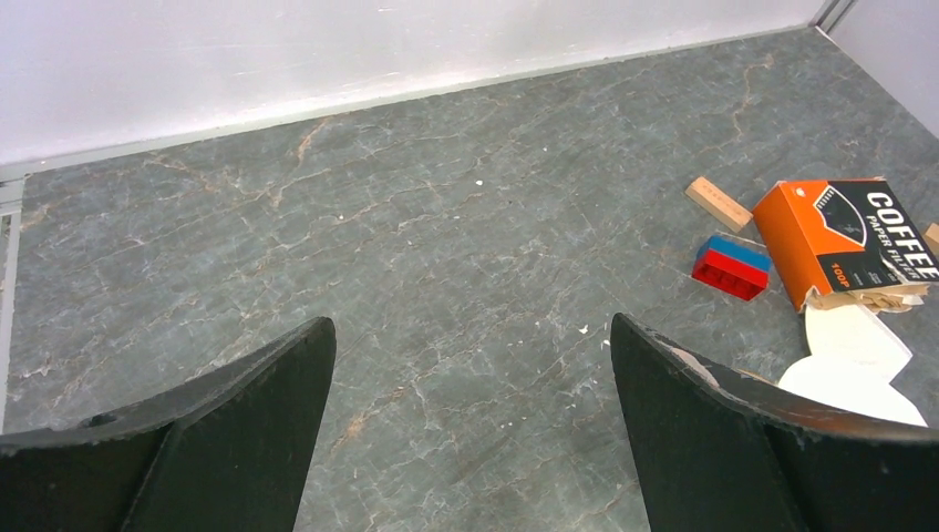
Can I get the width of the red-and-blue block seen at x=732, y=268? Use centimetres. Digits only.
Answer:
5.0
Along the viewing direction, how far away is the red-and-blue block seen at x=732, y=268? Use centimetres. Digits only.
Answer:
48.2
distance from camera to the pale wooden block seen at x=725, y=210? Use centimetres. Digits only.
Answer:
54.0
